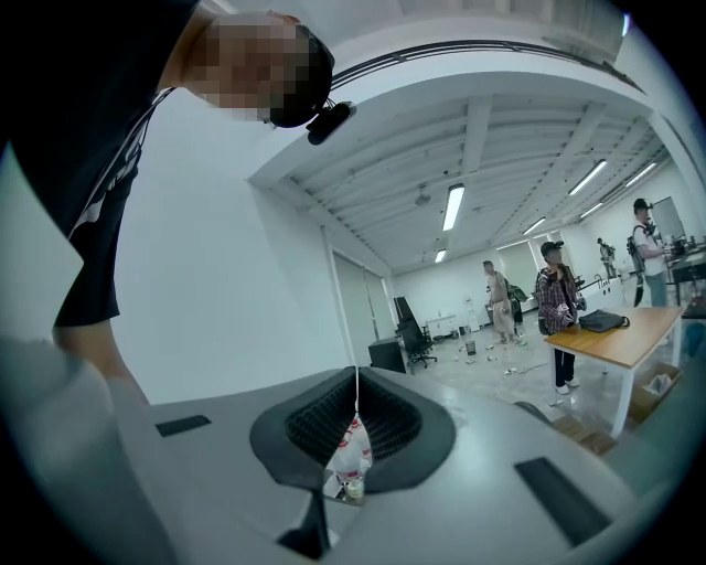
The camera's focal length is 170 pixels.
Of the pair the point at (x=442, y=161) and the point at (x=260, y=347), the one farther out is the point at (x=442, y=161).
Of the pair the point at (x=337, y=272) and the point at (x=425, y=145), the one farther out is the point at (x=337, y=272).
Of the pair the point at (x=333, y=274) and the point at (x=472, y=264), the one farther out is the point at (x=472, y=264).
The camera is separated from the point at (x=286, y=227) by 1.41 m.
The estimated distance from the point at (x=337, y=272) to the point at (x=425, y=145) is 2.01 m.
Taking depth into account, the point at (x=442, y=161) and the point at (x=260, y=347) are 2.47 m apart.
